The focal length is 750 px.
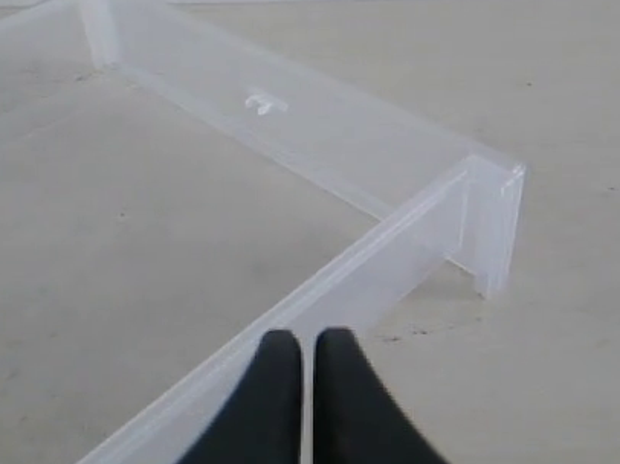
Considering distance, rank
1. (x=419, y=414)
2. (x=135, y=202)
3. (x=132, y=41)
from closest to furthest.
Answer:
(x=419, y=414) < (x=135, y=202) < (x=132, y=41)

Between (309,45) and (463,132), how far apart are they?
6.55 inches

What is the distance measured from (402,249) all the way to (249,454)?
0.820ft

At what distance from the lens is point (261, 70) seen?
1.464ft

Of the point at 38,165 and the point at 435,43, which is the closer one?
the point at 38,165

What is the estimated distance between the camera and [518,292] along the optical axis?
0.373 metres

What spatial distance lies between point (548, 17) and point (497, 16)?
42mm

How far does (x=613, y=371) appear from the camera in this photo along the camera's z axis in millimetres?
335

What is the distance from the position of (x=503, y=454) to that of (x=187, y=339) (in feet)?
0.481

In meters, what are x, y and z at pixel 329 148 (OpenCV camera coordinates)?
(0.011, -0.049, 0.440)

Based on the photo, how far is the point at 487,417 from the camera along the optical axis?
318 millimetres

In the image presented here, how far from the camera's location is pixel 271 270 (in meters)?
0.389

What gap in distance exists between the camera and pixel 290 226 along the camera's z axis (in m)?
0.416

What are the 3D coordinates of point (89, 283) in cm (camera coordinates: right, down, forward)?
(-11.1, 2.6, 38.4)

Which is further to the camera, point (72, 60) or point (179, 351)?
point (72, 60)

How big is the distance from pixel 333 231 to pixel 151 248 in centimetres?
9.8

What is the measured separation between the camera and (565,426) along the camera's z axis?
0.314 metres

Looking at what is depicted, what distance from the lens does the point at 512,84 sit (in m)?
0.531

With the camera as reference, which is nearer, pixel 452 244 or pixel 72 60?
pixel 452 244

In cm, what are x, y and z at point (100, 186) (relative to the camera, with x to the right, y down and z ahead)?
(-12.4, -2.7, 44.7)

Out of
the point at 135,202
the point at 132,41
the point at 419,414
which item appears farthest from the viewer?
the point at 132,41

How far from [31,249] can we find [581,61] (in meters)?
0.405

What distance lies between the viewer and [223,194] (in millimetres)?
439
